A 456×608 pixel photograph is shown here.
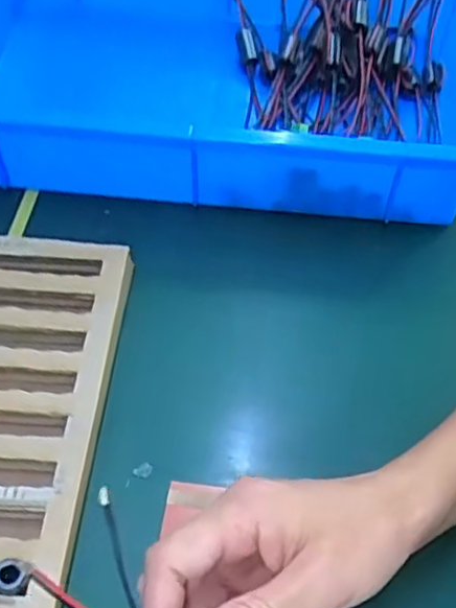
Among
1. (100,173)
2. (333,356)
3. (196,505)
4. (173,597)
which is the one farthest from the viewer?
(100,173)

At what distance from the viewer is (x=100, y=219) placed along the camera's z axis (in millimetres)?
529

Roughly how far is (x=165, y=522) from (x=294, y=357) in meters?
0.15

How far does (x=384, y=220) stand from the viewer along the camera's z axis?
533mm

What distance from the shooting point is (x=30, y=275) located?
47.0cm

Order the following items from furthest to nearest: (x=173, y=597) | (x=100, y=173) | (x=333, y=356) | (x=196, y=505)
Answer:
(x=100, y=173), (x=333, y=356), (x=196, y=505), (x=173, y=597)

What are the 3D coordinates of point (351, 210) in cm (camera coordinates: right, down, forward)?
(9.5, -6.7, 52.9)

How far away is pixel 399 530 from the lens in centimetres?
28.9

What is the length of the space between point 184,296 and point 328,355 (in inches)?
4.38

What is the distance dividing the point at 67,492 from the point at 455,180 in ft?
1.10

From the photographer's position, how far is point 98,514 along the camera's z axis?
0.38m

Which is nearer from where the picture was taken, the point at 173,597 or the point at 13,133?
the point at 173,597

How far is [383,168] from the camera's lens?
48.1cm

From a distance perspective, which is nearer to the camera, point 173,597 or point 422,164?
point 173,597

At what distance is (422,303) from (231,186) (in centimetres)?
16.4

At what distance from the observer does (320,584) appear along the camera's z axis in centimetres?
26.6

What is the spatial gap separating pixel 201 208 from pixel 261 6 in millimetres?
235

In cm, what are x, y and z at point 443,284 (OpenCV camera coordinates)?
(16.0, -1.1, 50.0)

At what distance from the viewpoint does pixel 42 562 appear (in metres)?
0.34

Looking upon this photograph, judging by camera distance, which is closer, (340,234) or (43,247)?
(43,247)

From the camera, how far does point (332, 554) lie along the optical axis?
0.27 meters

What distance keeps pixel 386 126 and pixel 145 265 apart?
24.2cm

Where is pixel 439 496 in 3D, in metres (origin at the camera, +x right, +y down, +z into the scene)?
(0.101, 0.093, 0.309)
